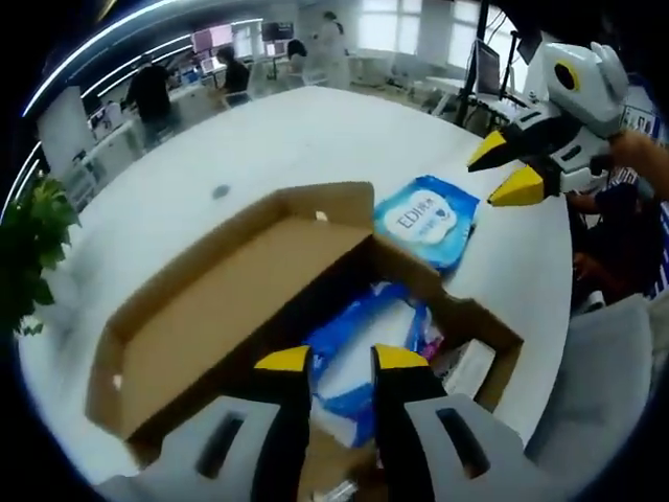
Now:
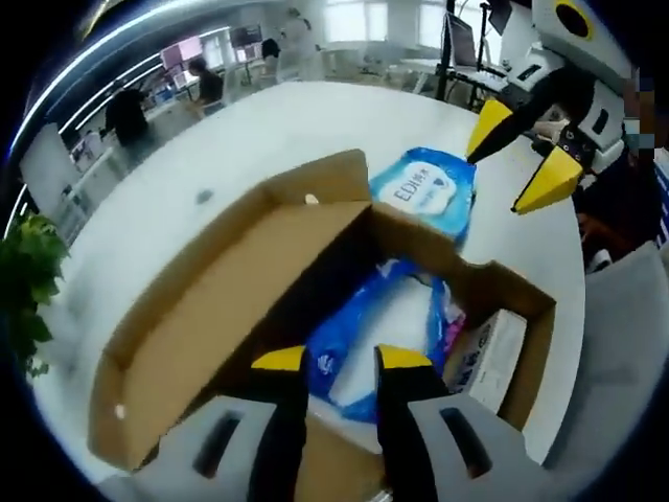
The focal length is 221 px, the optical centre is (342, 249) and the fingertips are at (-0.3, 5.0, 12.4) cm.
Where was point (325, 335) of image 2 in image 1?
[319, 339]
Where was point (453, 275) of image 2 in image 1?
[436, 303]
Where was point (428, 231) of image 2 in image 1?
[418, 265]
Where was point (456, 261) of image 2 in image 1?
[439, 293]
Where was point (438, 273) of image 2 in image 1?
[423, 299]
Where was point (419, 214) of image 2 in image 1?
[417, 243]
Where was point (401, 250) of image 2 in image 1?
[394, 275]
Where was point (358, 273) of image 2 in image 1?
[352, 290]
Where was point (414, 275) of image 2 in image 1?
[402, 297]
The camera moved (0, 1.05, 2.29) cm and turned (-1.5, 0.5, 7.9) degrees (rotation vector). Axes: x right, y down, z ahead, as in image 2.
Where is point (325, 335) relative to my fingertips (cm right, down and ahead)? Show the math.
Same point in image 1: (319, 339)
Lens distortion: small
Without the rotation = (319, 339) rotated by (1.5, -0.5, -7.9) degrees = (329, 335)
Parallax in x = 329 - 325 = 4 px, too small to triangulate
Depth by eye: about 13.5 cm
Right of the camera: about -1.1 cm
Down from the camera: about 5.5 cm
From the fingertips = (right, down, depth) - fingertips = (-1.1, 5.5, 13.5) - (-0.3, 5.0, 12.4) = (-0.8, 0.5, 1.1) cm
Between the fingers? maybe
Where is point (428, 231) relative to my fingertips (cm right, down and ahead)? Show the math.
Same point in image 1: (418, 265)
Lens distortion: small
Without the rotation = (418, 265) rotated by (1.5, -0.5, -7.9) degrees = (417, 249)
Parallax in y = 249 - 231 = 18 px
Pixels from centre = 249 - 249 = 0 px
Depth = (focal length * move down - pixels from centre * move ahead) / parallax = (221 * 1.05 - 0 * 2.29) / 18 = (232.05 - 0) / 18 = 232.05 / 18 = 12.9 cm
Right of the camera: about 5.3 cm
Down from the camera: about -1.1 cm
From the fingertips = (right, down, depth) - fingertips = (5.3, -1.1, 12.9) - (-0.3, 5.0, 12.4) = (5.6, -6.1, 0.5) cm
Between the fingers? no
